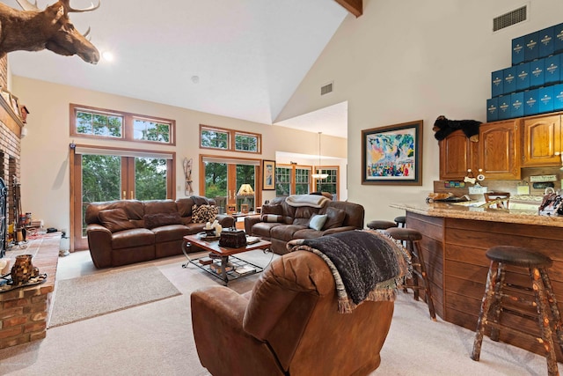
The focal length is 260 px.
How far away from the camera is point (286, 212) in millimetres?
5672

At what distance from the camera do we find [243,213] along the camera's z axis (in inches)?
253

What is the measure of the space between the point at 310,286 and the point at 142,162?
5795 millimetres

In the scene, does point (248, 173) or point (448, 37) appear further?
point (248, 173)

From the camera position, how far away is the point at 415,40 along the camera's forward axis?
434cm

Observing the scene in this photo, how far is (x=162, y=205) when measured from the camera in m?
5.10

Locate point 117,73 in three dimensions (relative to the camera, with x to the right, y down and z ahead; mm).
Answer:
(-3042, -2121, 4859)

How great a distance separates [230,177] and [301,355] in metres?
6.22

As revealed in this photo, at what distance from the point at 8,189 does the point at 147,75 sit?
291cm

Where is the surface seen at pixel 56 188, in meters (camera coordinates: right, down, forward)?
(-4.07, 0.00, 4.75)

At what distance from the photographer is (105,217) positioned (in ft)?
14.5

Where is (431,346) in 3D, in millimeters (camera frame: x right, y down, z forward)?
(1182, 1247, 2064)

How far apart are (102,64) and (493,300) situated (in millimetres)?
6221

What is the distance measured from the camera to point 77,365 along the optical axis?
187 centimetres

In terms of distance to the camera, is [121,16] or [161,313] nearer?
[161,313]

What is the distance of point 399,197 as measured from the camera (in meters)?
4.63

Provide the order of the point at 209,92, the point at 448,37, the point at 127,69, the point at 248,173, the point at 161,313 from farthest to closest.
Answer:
1. the point at 248,173
2. the point at 209,92
3. the point at 127,69
4. the point at 448,37
5. the point at 161,313

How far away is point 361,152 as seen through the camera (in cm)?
520

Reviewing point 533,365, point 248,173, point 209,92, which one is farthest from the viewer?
point 248,173

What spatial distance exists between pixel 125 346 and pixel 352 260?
2058 millimetres

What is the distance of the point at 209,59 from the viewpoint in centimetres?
516

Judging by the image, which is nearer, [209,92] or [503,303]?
[503,303]

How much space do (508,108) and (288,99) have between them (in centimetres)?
469
